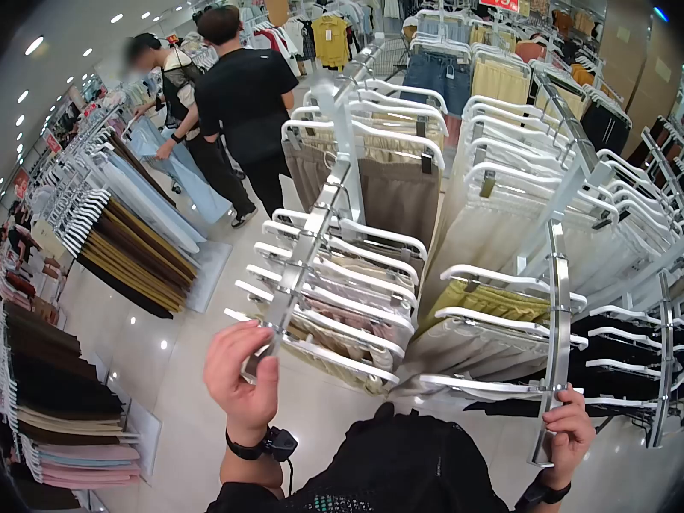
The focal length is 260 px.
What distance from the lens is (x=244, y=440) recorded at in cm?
25.4

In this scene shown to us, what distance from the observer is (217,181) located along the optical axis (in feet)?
5.334

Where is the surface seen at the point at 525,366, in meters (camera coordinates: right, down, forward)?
(0.531, 0.316, 0.574)

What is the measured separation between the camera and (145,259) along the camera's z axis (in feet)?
3.890

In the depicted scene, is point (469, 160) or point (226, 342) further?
point (469, 160)

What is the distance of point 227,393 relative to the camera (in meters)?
0.226

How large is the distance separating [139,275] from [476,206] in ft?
5.269

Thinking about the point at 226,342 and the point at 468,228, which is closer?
the point at 226,342

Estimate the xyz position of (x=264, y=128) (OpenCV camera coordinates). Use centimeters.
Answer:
(-37.6, -62.0, 112.8)

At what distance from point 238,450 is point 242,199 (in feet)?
6.689

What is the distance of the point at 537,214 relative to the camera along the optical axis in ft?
1.351

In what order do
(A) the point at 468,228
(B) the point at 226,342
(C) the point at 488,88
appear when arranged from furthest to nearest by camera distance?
1. (C) the point at 488,88
2. (A) the point at 468,228
3. (B) the point at 226,342

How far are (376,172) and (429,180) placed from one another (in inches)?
4.39

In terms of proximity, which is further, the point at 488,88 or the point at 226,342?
the point at 488,88

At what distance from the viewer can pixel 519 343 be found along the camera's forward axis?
435mm

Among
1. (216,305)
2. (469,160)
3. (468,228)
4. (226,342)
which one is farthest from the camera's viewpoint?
(216,305)

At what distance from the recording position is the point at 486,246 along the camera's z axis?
1.804ft

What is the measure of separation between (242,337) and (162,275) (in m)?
1.444

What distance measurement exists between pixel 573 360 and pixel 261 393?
2.089 feet

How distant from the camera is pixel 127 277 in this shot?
1.121m

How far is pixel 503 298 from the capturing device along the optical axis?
466 mm

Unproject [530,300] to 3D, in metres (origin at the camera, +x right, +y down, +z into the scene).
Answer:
(0.401, 0.092, 0.448)

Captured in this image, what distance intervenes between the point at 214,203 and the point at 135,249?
61.0 centimetres
